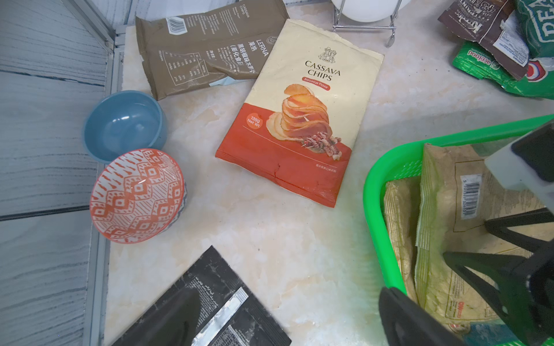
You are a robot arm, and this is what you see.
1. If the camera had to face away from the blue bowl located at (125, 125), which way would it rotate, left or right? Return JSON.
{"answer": "right"}
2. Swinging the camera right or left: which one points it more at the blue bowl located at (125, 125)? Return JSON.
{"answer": "left"}
